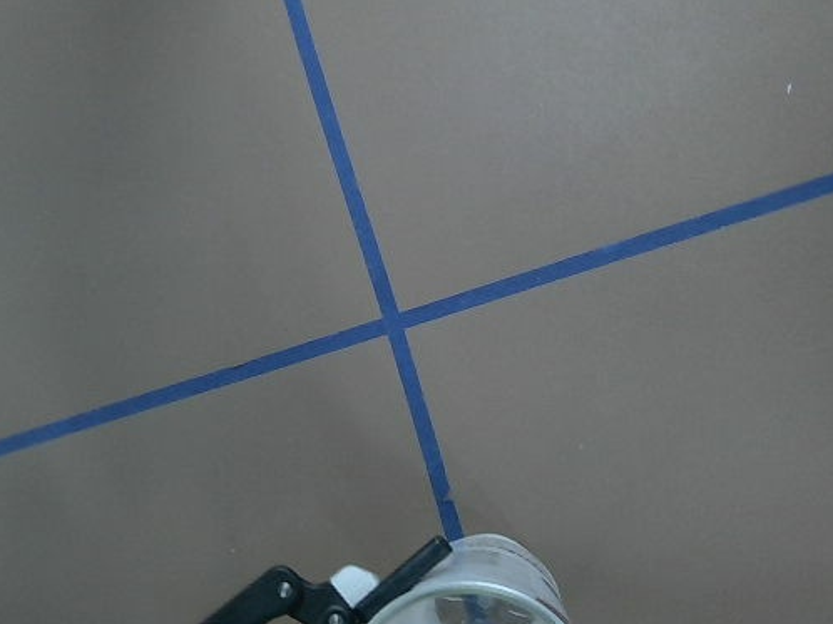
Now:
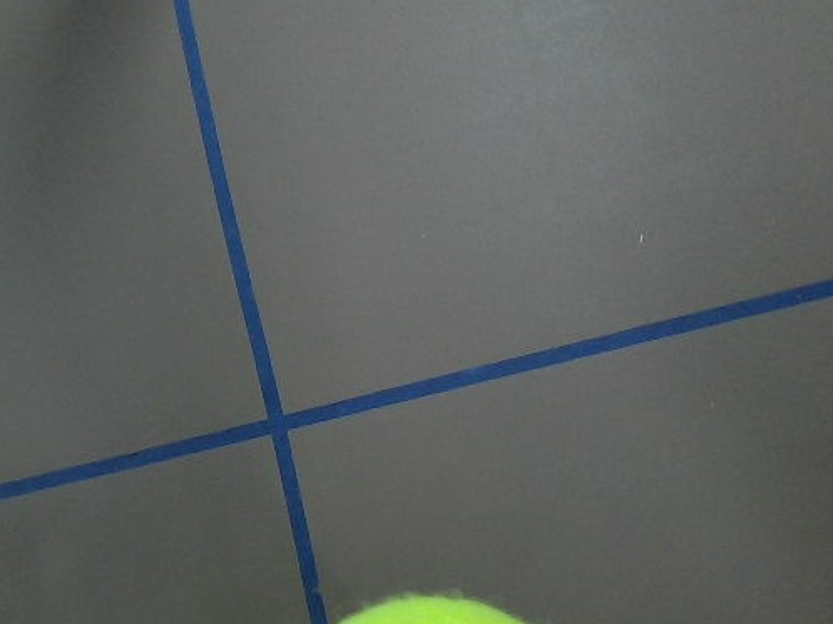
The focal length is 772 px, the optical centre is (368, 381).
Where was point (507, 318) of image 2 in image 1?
[641, 189]
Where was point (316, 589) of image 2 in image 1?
[448, 495]
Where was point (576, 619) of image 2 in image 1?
[735, 508]
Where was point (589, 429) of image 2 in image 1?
[739, 303]
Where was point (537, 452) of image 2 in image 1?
[683, 332]
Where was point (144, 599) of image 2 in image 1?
[264, 516]
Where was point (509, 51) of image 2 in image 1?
out of view
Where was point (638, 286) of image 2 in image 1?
[786, 143]
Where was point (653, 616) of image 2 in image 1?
[820, 499]
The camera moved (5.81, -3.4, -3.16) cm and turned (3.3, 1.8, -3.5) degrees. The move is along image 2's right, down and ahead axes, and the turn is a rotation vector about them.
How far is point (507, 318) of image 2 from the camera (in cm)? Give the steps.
Same point in image 1: (641, 189)
Lens distortion: small
Without the rotation = (641, 189) rotated by (-3.3, -1.8, 3.5) degrees = (621, 253)
Shift in x = 621 - 507 = 114 px
Pixels from centre = 621 - 368 = 253 px
Depth = (focal length * move right - pixels from centre * move ahead) / shift = (772 * 5.81 - 253 * (-3.16)) / 114 = (4485.32 - (-799.48)) / 114 = 5284.8 / 114 = 46.4 cm
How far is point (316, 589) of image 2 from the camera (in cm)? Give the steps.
Same point in image 1: (448, 495)
Lens distortion: small
Without the rotation = (448, 495) rotated by (-3.3, -1.8, 3.5) degrees = (416, 544)
Shift in x = 416 - 316 = 100 px
Pixels from centre = 416 - 368 = 48 px
Depth = (focal length * move right - pixels from centre * move ahead) / shift = (772 * 5.81 - 48 * (-3.16)) / 100 = (4485.32 - (-151.68)) / 100 = 4637 / 100 = 46.4 cm
